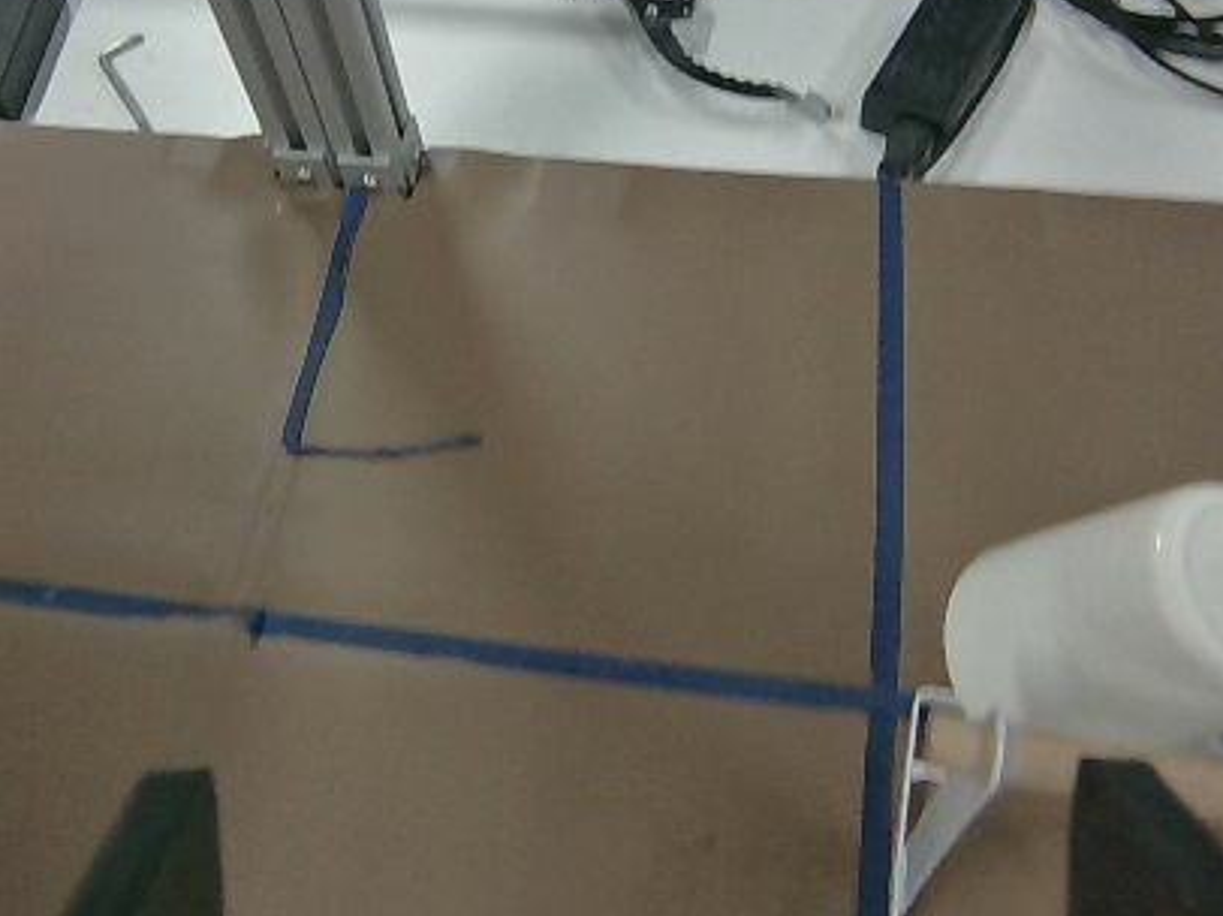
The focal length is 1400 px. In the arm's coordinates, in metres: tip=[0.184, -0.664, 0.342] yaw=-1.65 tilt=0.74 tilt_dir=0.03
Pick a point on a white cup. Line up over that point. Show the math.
White cup: pixel (1161, 622)
Going straight down, the gripper lands: below the image
Offset right in the image ≈ 0.127 m
Offset up in the image ≈ 0.089 m
Image right, in the arm's axes = (cos(yaw), sin(yaw)) = (cos(-1.65), sin(-1.65)) = (-0.079, -0.997)
Image up, in the arm's axes = (-sin(yaw), cos(yaw)) = (0.997, -0.079)
Move = offset right * image right + offset up * image up = 0.127 * (-0.079, -0.997) + 0.089 * (0.997, -0.079) = (0.079, -0.134) m
Target = tip + move = (0.184, -0.664) + (0.079, -0.134) = (0.263, -0.798) m
Distance to move = sqrt(0.079^2 + (-0.134)^2) = 0.156 m
Already lined up (within 0.02 m)? 0.156 >= 0.02, so no
